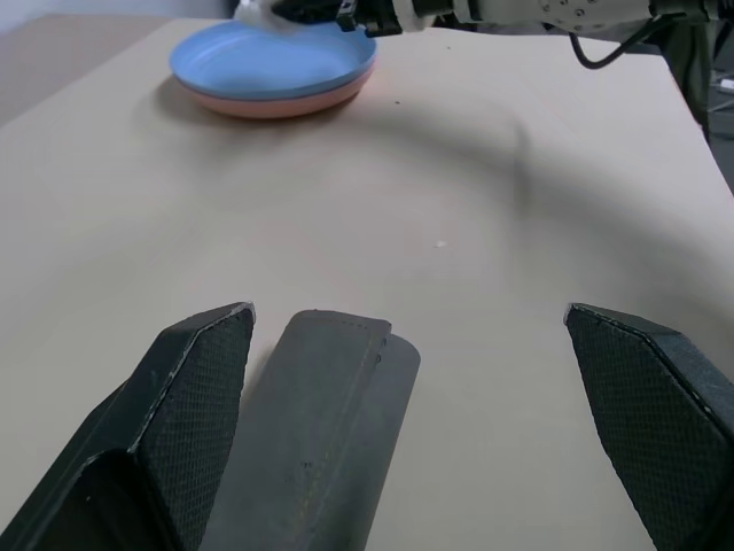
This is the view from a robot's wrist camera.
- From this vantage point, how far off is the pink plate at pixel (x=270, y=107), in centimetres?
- Somewhere near 36.8 cm.
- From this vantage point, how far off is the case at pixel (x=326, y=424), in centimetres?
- Somewhere near 16.4 cm.
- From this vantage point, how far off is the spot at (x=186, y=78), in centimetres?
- Somewhere near 37.6 cm.
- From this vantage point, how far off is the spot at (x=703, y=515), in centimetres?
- Somewhere near 6.1 cm.
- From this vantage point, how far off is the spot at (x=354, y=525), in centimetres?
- Somewhere near 15.0 cm.
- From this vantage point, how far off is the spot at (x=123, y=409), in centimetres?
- Somewhere near 6.2 cm.
